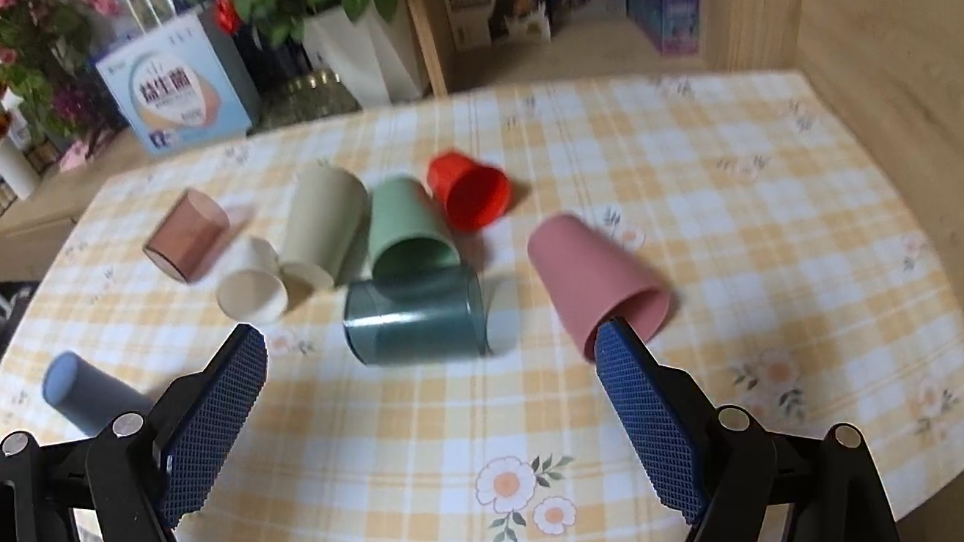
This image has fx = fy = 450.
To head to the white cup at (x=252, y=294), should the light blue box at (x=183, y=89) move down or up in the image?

Down.

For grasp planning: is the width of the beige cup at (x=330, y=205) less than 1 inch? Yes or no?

No.

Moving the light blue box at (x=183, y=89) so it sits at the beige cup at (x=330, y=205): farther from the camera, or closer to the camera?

Closer.

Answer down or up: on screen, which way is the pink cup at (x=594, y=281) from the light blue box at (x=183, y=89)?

Down.

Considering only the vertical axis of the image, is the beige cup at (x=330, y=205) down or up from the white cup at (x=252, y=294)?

Up.

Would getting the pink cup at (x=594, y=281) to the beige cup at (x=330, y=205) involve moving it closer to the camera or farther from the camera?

Farther.

